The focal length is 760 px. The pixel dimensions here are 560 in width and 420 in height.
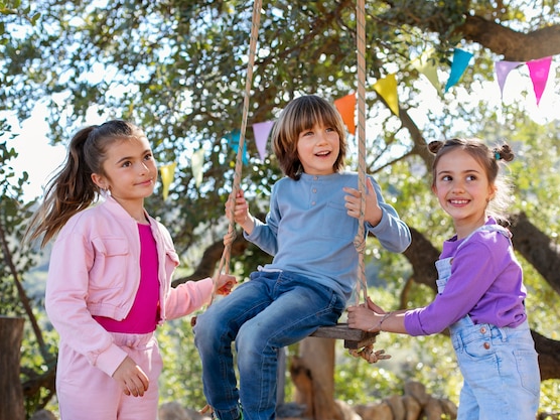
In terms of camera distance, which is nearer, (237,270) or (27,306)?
(27,306)

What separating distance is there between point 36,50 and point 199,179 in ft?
5.94

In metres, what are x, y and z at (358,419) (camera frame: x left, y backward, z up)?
(-0.65, -6.35, -1.74)

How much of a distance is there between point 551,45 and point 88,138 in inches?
141

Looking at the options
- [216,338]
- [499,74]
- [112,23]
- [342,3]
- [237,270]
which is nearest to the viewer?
[216,338]

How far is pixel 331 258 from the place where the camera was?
268cm

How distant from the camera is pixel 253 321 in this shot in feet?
8.02

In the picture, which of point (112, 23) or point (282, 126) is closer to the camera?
point (282, 126)

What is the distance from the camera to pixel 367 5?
17.5ft

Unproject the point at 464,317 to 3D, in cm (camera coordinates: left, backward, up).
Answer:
(-56, -230, -32)

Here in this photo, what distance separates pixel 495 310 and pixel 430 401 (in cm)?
437

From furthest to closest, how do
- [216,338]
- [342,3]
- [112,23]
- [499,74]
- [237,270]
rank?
[237,270] > [112,23] > [342,3] > [499,74] > [216,338]

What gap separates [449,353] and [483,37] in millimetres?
7036

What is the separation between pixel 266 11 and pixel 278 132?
2043 millimetres

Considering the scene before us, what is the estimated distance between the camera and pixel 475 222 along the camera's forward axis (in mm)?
2444

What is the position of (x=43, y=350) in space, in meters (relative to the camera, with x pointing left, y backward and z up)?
(1.76, -5.70, -1.05)

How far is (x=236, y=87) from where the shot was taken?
4882 millimetres

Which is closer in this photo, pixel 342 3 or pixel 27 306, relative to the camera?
pixel 342 3

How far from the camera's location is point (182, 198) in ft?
18.1

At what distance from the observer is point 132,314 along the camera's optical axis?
99.3 inches

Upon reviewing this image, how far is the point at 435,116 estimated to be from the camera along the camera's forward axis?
5.77m

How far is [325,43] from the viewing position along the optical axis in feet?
16.6

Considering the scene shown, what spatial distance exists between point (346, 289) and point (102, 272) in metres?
0.85
